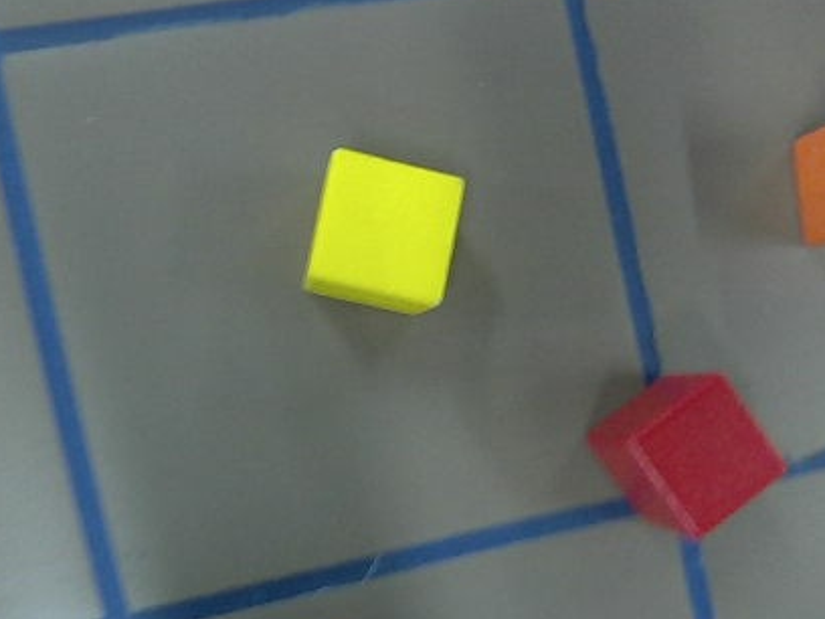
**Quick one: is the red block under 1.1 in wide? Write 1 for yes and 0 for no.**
0

